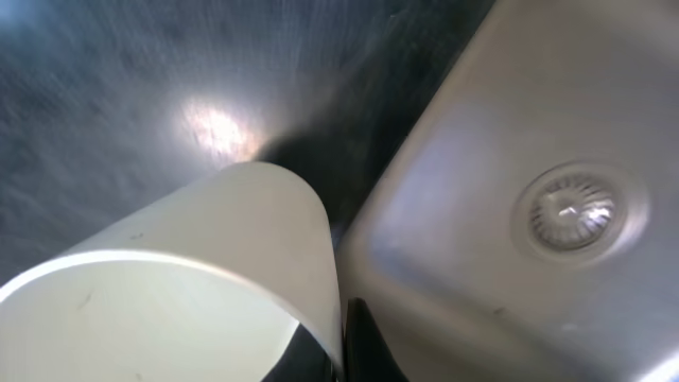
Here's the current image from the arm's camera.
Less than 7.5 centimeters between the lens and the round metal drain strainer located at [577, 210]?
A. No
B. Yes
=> A.
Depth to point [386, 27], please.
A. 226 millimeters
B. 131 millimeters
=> B.
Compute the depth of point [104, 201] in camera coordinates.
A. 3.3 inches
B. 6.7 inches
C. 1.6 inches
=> B.
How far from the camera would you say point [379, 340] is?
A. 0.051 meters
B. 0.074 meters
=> B.
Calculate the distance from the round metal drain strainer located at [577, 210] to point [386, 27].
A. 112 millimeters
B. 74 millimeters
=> A.
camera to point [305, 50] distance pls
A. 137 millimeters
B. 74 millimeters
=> A.
